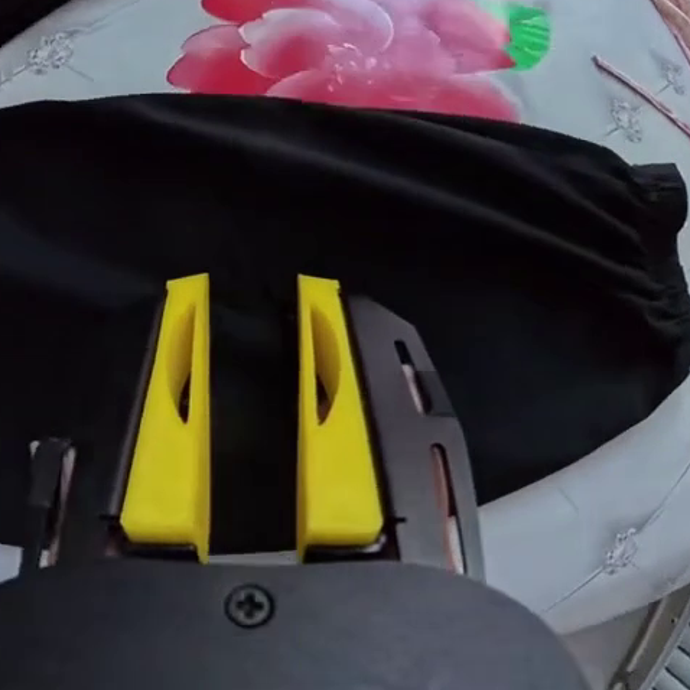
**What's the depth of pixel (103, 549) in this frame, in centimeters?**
5.3cm

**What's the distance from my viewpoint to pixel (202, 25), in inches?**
6.6in

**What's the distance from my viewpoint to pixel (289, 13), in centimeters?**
17.9cm

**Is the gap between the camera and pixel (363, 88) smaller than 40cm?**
yes

